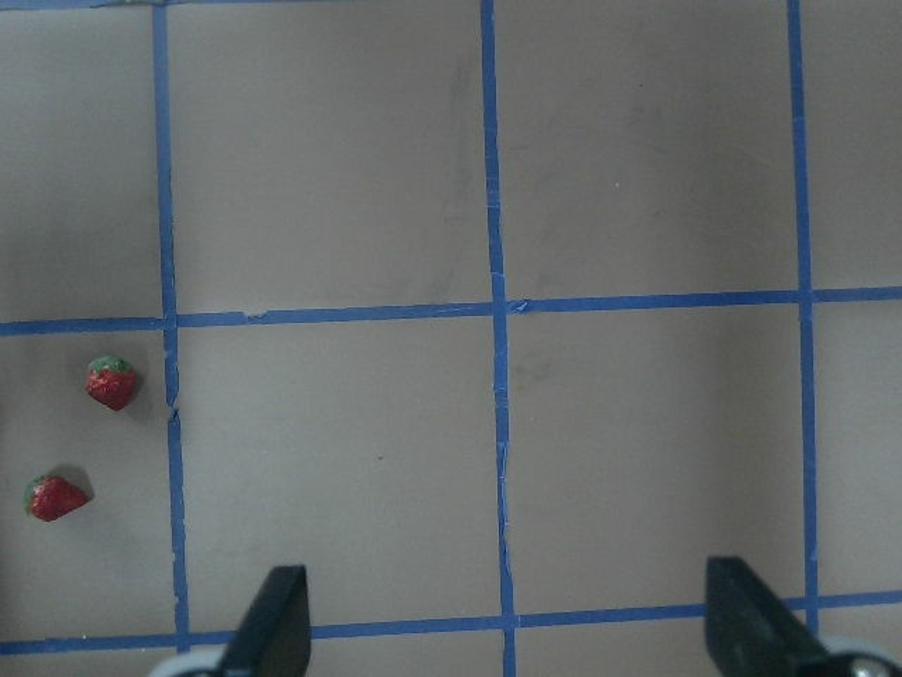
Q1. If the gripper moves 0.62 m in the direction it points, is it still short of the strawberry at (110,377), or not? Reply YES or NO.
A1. NO

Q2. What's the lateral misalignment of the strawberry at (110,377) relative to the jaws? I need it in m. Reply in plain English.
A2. Should be 0.253 m left.

